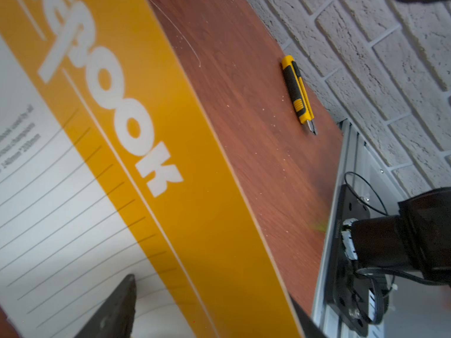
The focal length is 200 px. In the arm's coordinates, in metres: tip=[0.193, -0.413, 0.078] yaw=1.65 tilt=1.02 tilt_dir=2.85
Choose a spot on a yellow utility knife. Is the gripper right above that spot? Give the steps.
Yellow utility knife: pixel (297, 91)
Where the gripper would land: (155, 276)
Offset right in the picture ≈ 0.221 m
Offset up in the picture ≈ 0.264 m
Picture right, in the arm's axes = (cos(yaw), sin(yaw)) = (cos(1.65), sin(1.65)) = (-0.079, 0.997)
Picture up, in the arm's axes = (-sin(yaw), cos(yaw)) = (-0.997, -0.079)
Move = offset right × picture right + offset up × picture up = 0.221 × (-0.079, 0.997) + 0.264 × (-0.997, -0.079) = (-0.281, 0.199) m
Goal = tip + move = (0.193, -0.413) + (-0.281, 0.199) = (-0.088, -0.214) m
Length of the move = √((-0.281)² + 0.199²) = 0.344 m
Lined up (within 0.02 m)? 0.344 ≥ 0.02, so no
